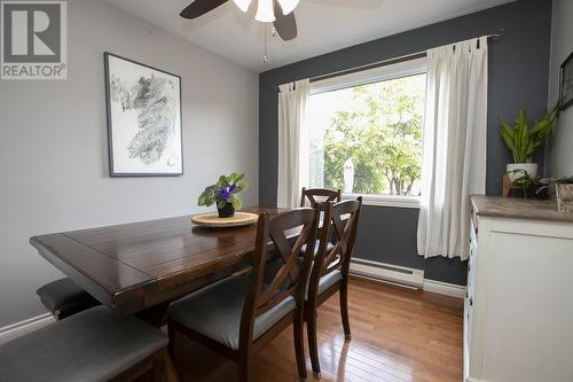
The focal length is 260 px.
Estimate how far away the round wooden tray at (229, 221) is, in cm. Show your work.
Endpoints: (191, 222), (258, 218)
Real size: about 39.2 cm
Size in the image = sqrt((258 - 191)^2 + (222 - 218)^2) = 67 px
Distance = focal length * real size / size in the image = 260 * 39.2 / 67 = 152.1 cm
